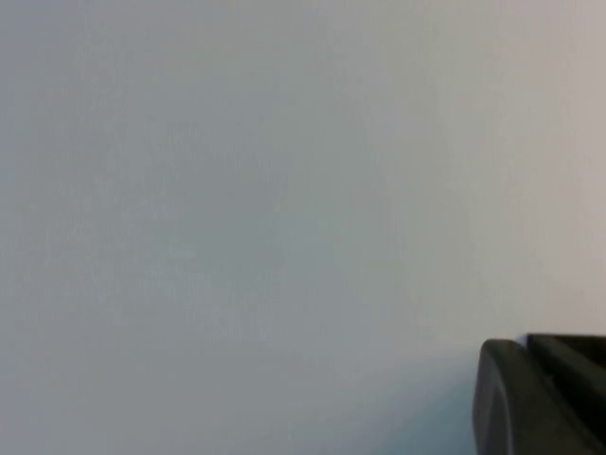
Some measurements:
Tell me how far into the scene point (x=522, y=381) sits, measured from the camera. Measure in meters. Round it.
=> ~0.09 meters
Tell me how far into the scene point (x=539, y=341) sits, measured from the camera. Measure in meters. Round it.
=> ~0.11 meters
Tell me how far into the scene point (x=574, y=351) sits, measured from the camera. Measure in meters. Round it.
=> ~0.10 meters
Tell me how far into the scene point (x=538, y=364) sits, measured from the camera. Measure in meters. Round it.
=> ~0.10 meters
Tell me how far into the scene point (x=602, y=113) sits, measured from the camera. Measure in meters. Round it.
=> ~0.15 meters
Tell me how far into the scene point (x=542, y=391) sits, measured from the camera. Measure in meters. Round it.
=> ~0.09 meters
